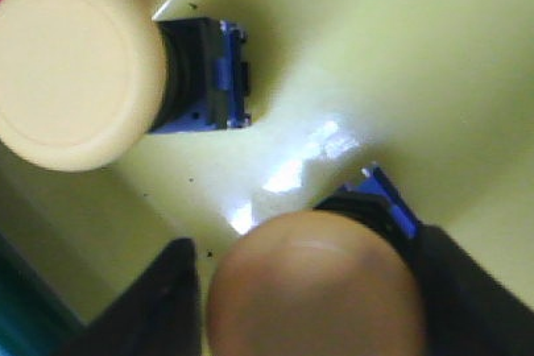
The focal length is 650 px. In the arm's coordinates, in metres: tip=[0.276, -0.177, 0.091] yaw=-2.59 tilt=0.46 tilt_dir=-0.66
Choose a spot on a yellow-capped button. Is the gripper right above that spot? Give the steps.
Yellow-capped button: pixel (315, 322)
Spot straight below the gripper: (314, 285)
Error right in the picture ≈ 0.002 m
Error up in the picture ≈ -0.002 m
Picture right, in the arm's axes = (cos(yaw), sin(yaw)) = (cos(-2.59), sin(-2.59)) = (-0.852, -0.524)
Picture up, in the arm's axes = (-sin(yaw), cos(yaw)) = (0.524, -0.852)
Move = error right * picture right + error up * picture up = 0.002 * (-0.852, -0.524) + (-0.002) * (0.524, -0.852) = (-0.003, 0.001) m
New position = tip + move = (0.276, -0.177) + (-0.003, 0.001) = (0.273, -0.176) m
Distance to move = sqrt((-0.003)^2 + 0.001^2) = 0.003 m
Lined up (within 0.02 m)? 0.003 < 0.02, so yes
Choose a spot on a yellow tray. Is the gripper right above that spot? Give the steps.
Yellow tray: pixel (513, 4)
Spot straight below the gripper: (314, 285)
Error right in the picture ≈ 0.046 m
Error up in the picture ≈ 0.065 m
Picture right, in the arm's axes = (cos(yaw), sin(yaw)) = (cos(-2.59), sin(-2.59)) = (-0.852, -0.524)
Picture up, in the arm's axes = (-sin(yaw), cos(yaw)) = (0.524, -0.852)
Move = error right * picture right + error up * picture up = 0.046 * (-0.852, -0.524) + 0.065 * (0.524, -0.852) = (-0.005, -0.079) m
New position = tip + move = (0.276, -0.177) + (-0.005, -0.079) = (0.271, -0.256) m
Distance to move = sqrt((-0.005)^2 + (-0.079)^2) = 0.079 m
Lined up (within 0.02 m)? 0.079 >= 0.02, so no
